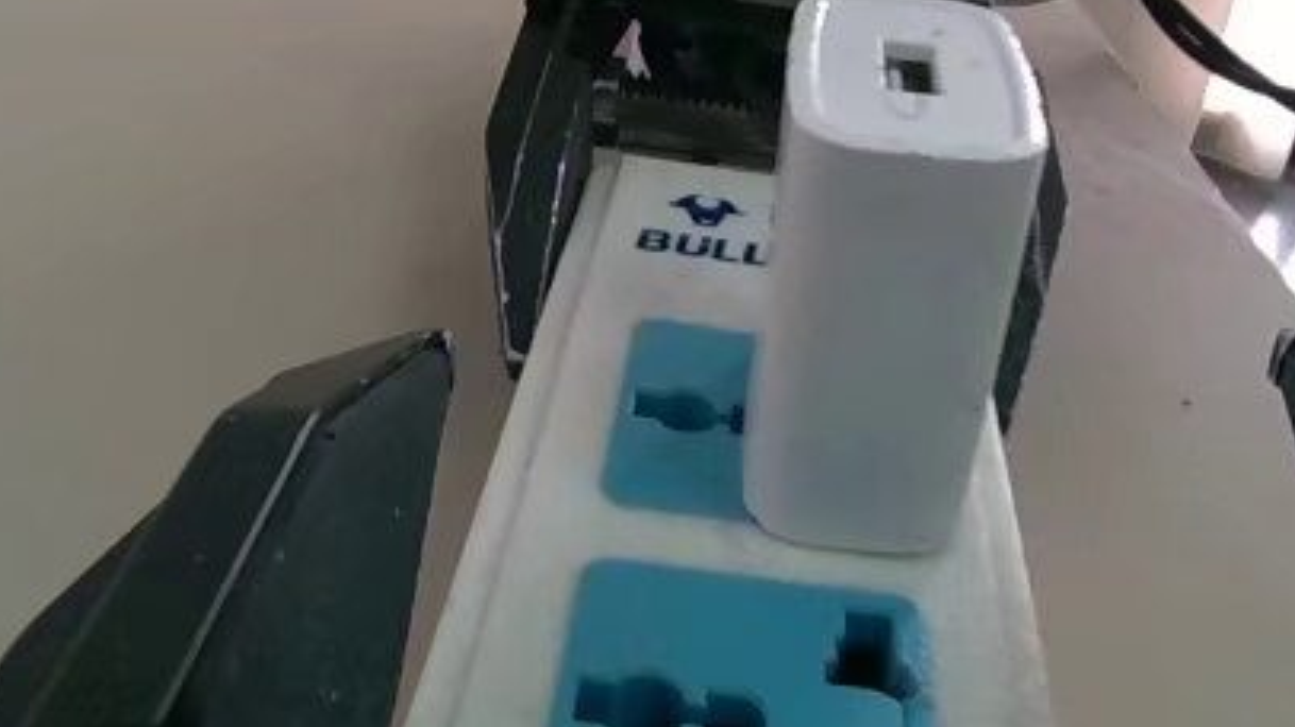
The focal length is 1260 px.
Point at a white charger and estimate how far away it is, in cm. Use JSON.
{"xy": [917, 125], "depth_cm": 10.5}
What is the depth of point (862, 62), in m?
0.116
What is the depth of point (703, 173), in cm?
19.0
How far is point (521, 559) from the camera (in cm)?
11.8
